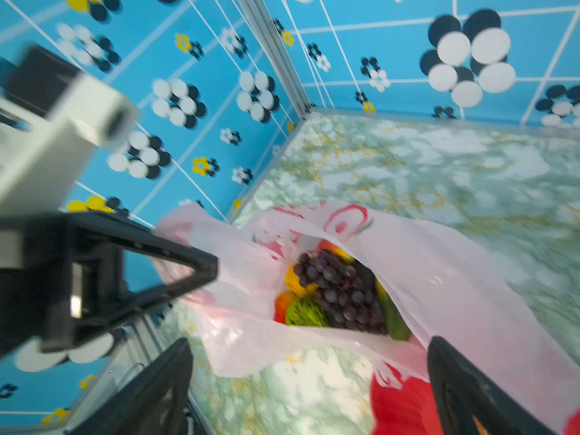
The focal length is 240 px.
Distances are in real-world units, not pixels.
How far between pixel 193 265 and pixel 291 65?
69.5cm

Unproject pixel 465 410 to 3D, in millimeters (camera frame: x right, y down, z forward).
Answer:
(54, 56, 73)

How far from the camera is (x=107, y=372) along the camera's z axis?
626mm

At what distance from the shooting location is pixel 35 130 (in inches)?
4.91

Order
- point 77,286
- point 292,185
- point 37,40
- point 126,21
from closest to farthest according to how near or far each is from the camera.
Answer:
point 77,286, point 37,40, point 126,21, point 292,185

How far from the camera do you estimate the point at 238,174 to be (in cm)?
71.7

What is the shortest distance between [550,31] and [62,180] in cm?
59.6

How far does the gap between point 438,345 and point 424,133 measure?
552mm

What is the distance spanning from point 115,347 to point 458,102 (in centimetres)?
96.4

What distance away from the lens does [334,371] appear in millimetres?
388

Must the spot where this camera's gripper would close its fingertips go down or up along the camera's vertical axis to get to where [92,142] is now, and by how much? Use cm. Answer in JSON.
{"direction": "up", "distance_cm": 9.0}

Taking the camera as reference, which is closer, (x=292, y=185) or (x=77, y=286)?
(x=77, y=286)

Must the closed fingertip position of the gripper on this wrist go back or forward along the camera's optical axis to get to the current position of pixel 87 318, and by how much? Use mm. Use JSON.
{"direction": "forward", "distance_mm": 43}

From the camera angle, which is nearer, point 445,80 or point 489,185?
point 489,185

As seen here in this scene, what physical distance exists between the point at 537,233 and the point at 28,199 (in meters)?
0.55

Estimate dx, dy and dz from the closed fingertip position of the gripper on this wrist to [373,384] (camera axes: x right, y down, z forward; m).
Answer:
(0.104, 0.155, 0.220)

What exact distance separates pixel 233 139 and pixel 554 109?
677 mm

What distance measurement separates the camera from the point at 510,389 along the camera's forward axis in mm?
163

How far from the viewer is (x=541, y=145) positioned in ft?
1.31

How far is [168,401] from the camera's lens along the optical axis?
0.276 feet

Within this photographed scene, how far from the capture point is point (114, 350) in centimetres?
63.6

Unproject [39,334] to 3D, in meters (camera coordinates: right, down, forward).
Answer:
(-0.131, 0.057, 0.137)

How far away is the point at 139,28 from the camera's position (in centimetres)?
47.5

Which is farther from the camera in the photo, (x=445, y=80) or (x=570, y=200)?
(x=445, y=80)

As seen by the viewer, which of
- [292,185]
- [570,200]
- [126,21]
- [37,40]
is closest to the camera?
[570,200]

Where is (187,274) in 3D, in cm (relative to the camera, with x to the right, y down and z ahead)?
(-6.9, 3.6, 16.9)

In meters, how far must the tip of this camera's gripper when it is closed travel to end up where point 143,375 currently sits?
0.05
